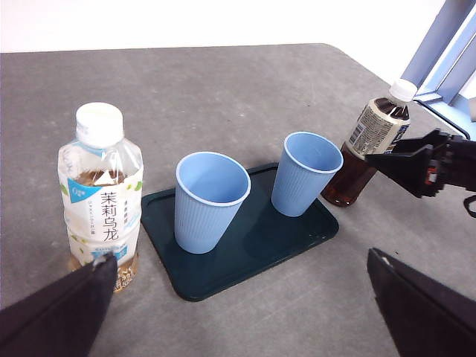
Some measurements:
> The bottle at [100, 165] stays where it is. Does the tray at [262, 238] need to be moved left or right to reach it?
left
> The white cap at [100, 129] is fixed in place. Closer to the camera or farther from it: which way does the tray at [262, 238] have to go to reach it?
closer
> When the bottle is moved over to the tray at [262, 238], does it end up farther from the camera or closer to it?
farther
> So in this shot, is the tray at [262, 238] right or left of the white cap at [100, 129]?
right
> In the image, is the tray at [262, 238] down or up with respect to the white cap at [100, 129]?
down
